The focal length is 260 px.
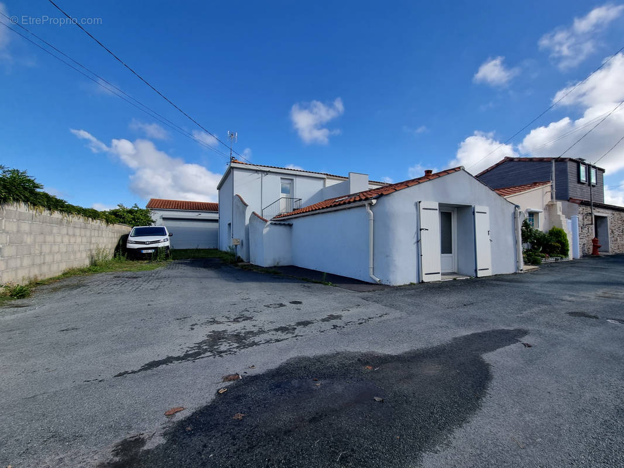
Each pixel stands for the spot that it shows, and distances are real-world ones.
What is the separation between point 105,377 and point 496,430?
3328mm

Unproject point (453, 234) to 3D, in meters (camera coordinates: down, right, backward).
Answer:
(0.01, 4.80, -8.95)

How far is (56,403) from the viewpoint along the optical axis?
2117 mm

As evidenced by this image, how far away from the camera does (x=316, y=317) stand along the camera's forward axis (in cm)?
441

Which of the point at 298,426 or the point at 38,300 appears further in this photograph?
the point at 38,300

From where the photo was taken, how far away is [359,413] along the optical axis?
6.59 ft

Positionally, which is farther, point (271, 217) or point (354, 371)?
point (271, 217)

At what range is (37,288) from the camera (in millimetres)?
6270

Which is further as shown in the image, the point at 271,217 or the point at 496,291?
the point at 271,217

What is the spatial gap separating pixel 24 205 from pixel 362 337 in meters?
8.26

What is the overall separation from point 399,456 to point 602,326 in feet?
14.8

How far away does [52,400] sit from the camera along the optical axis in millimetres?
2150

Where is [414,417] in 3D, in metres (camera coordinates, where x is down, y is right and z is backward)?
(1.37, 0.76, -1.96)

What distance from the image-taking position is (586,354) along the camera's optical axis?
3.03 metres

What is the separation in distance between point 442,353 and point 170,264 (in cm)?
1212

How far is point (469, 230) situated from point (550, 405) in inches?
291

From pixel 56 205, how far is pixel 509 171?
25.3m

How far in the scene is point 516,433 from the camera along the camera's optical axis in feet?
5.92

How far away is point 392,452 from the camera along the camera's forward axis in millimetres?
1622

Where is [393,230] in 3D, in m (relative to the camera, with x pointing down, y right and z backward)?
(-0.09, 2.24, -7.23)

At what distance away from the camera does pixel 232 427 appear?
184cm

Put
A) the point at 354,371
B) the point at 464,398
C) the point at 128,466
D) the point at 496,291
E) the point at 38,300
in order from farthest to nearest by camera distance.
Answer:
the point at 496,291 > the point at 38,300 > the point at 354,371 > the point at 464,398 > the point at 128,466

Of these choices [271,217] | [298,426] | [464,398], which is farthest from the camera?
[271,217]
